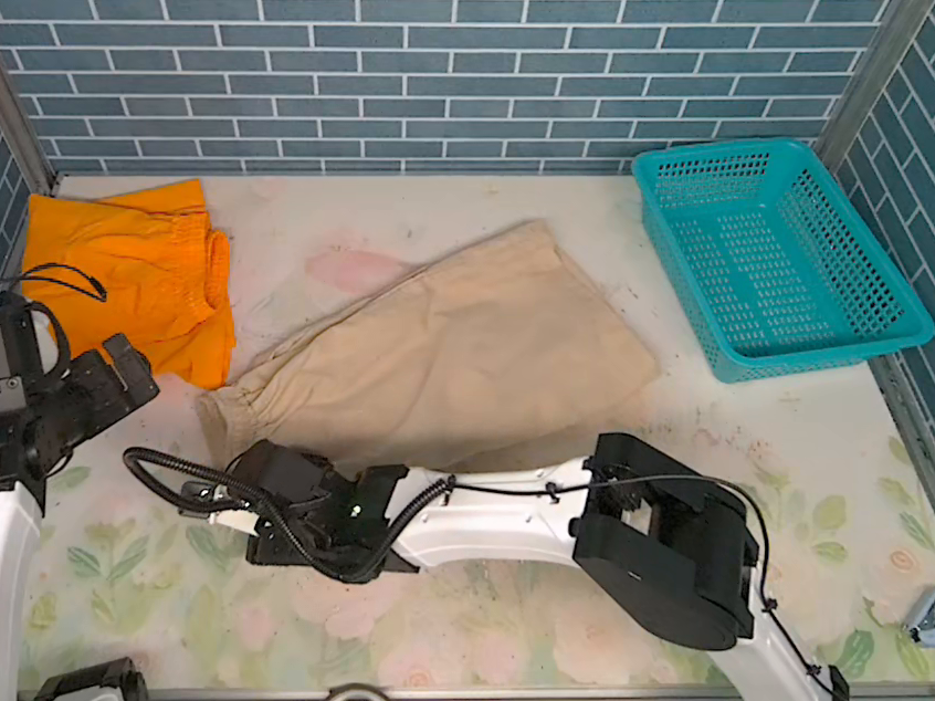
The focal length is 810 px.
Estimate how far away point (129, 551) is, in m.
0.879
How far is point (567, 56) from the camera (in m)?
1.119
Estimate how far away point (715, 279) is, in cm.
112.7
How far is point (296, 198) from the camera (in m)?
1.238
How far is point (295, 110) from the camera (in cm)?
119.7
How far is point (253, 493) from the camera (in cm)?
66.6
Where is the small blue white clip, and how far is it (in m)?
(927, 628), 0.814 m
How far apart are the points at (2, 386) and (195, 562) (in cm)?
38.5
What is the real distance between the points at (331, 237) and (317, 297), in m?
0.105
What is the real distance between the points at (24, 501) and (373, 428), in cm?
46.4
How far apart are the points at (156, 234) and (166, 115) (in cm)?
21.0
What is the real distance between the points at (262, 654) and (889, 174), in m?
0.998
